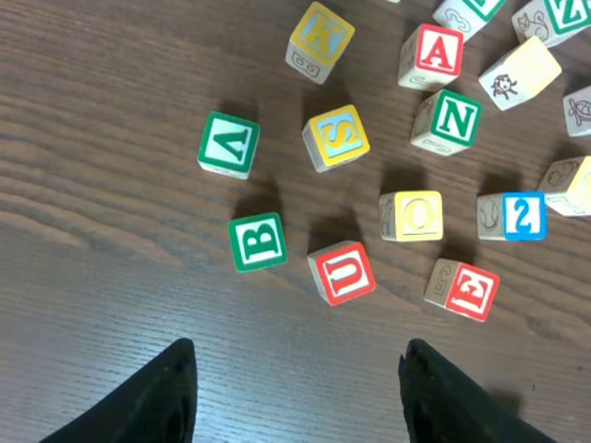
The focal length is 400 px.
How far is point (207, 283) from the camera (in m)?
0.254
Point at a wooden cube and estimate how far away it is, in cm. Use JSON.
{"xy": [321, 36], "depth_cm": 23.5}
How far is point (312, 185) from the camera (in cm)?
26.3
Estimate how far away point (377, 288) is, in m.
0.268
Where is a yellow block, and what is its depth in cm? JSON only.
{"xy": [335, 127], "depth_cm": 23.5}
